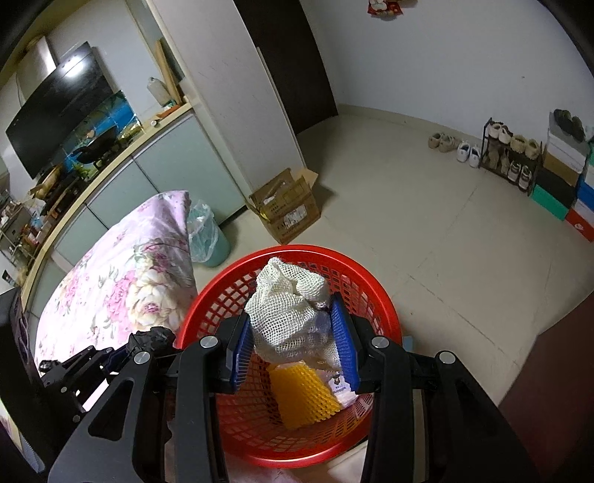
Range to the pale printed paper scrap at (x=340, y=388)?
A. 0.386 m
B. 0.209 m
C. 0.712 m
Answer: B
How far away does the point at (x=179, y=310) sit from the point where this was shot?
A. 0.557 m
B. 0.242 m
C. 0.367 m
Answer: B
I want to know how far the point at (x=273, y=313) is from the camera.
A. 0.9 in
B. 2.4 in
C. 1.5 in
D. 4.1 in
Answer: D
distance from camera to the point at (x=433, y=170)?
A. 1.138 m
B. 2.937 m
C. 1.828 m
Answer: A
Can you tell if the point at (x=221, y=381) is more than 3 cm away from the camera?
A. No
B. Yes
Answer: B
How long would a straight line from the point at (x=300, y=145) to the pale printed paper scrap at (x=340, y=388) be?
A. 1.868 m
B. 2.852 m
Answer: A
